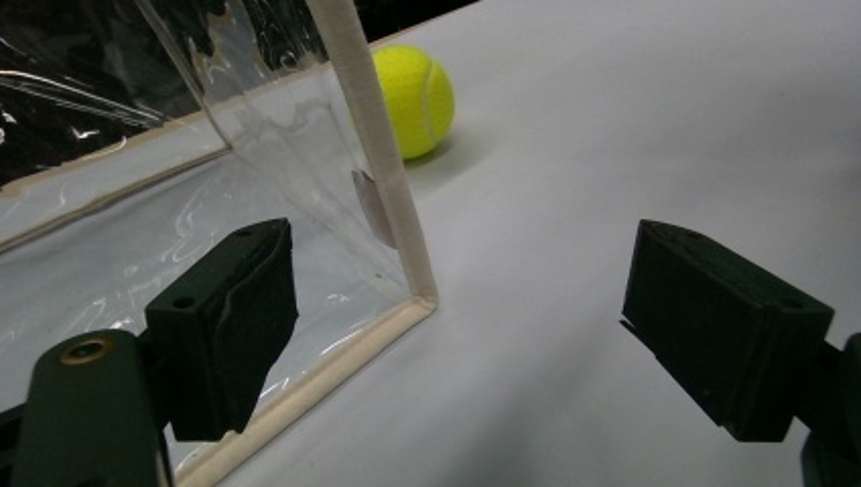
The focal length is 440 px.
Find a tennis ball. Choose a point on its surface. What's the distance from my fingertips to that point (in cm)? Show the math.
Where the fingertips would meet: pixel (470, 251), depth ≈ 11.2 cm
Tennis ball: pixel (413, 78), depth ≈ 24.5 cm
Forward = object depth − fingertip depth = 24.5 − 11.2 = 13.3 cm
Right of the fingertips ≈ -2.0 cm
Down from the fingertips ≈ -9.4 cm
Total distance = √(forward² + right² + down²) = √(13.3² + (-2.0)² + (-9.4)²) = 16.4 cm
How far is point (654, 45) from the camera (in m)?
0.38
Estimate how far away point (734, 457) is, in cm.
12.5
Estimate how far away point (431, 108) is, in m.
0.26
